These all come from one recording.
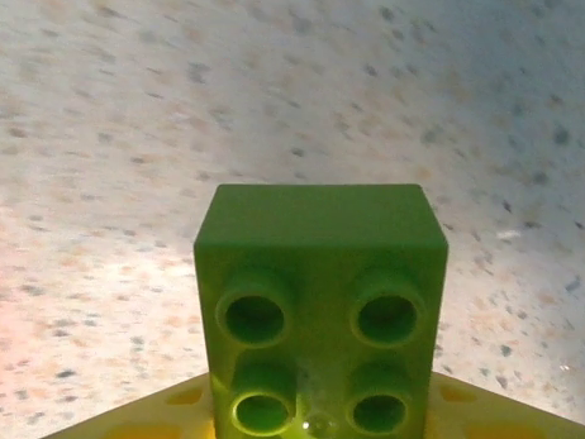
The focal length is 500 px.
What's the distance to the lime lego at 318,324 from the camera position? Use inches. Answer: 2.8 inches.
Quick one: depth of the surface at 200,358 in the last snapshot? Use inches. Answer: 5.5 inches.
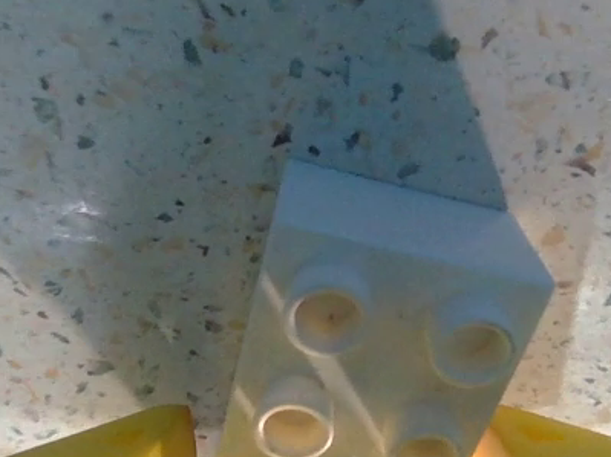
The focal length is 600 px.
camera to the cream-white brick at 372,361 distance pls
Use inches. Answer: 2.7 inches.
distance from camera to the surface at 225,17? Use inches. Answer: 2.8 inches.
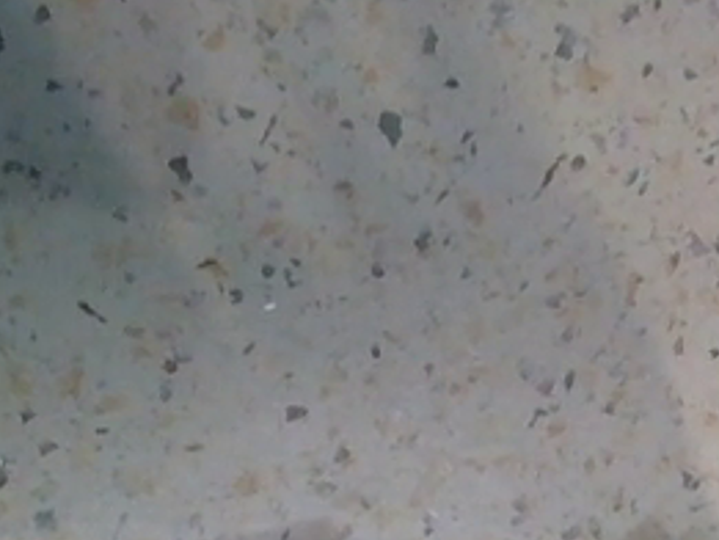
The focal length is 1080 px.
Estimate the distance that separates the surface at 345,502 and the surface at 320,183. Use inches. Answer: 1.8 inches.
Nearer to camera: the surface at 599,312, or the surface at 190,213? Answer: The surface at 190,213.
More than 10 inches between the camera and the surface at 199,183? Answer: No.
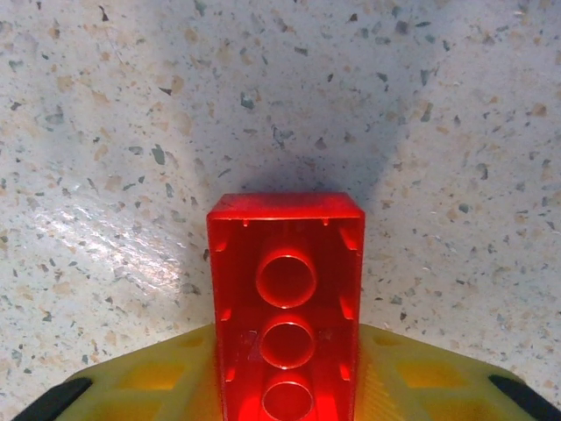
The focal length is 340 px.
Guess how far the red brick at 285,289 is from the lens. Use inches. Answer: 2.9 inches.
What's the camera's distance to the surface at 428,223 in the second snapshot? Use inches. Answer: 2.8 inches.
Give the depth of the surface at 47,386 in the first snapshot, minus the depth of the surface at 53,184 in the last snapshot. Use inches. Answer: 2.4 inches.
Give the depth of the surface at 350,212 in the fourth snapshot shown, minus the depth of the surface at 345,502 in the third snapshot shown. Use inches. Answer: -3.2 inches.
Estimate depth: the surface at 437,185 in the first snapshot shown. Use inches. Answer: 4.5 inches.
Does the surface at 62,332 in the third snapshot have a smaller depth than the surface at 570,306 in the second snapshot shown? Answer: No.
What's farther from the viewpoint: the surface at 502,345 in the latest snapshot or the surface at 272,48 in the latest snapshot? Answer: The surface at 502,345 in the latest snapshot.
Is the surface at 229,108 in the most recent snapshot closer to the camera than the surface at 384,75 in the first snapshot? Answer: Yes.
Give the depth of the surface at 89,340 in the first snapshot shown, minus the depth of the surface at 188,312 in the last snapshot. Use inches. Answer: 1.7 inches.
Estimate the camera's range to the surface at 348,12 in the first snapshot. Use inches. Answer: 4.0 inches.
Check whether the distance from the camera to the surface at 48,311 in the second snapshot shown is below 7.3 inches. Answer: Yes.
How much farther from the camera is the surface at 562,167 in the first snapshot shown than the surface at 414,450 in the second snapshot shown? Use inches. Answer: 1.4 inches.
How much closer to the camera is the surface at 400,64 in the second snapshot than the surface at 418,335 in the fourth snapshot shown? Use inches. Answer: 1.2 inches.
